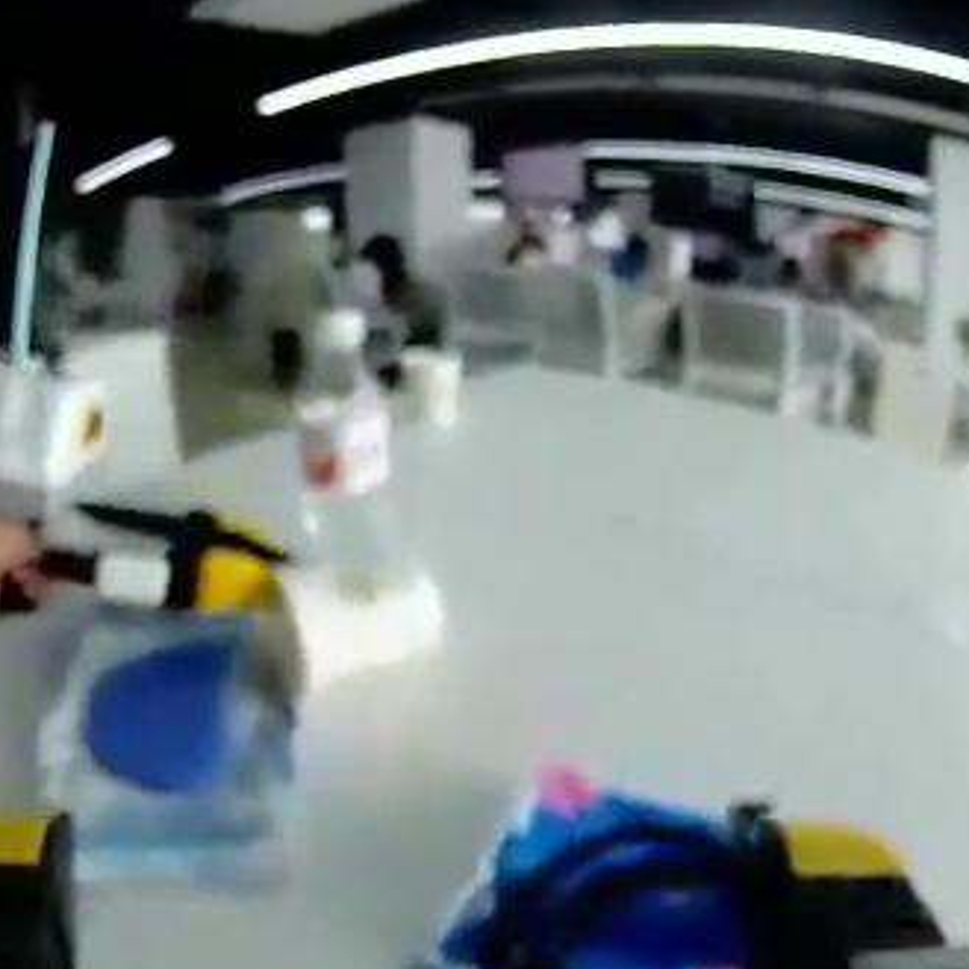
(1) Is the gripper opening of 10 centimeters too narrow to fit around the bottle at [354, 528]?
(a) No
(b) Yes
Solution: a
(2) Depth relative to the camera, the white paper cup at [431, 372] vs the bottle: closer or farther?
(a) closer
(b) farther
Solution: b
(3) Does the white paper cup need to move down or up in the image so that it reaches the bottle?
(a) down
(b) up
Solution: a
